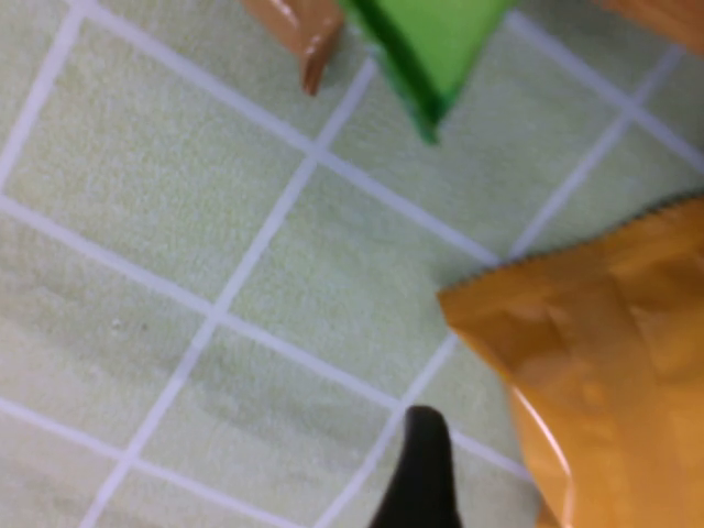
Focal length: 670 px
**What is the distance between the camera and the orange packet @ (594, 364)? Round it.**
0.13 m.

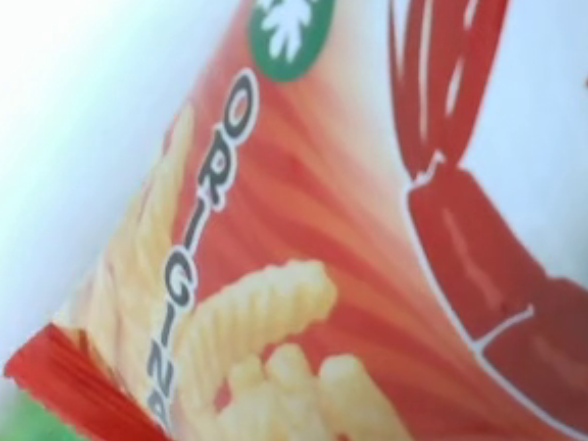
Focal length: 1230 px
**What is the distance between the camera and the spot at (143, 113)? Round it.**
0.38 m.

